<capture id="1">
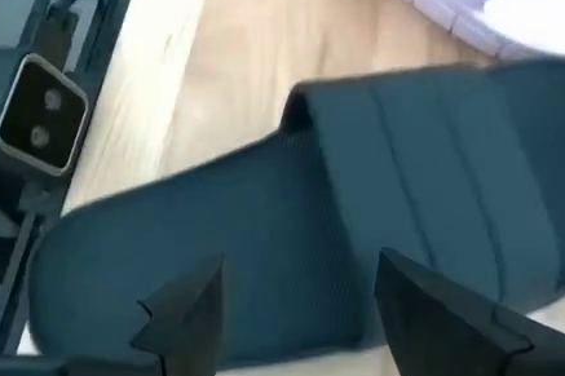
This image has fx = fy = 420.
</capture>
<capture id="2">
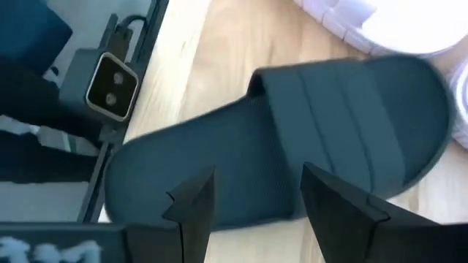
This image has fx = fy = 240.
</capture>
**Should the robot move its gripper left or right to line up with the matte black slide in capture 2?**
right

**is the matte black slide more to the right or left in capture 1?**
right

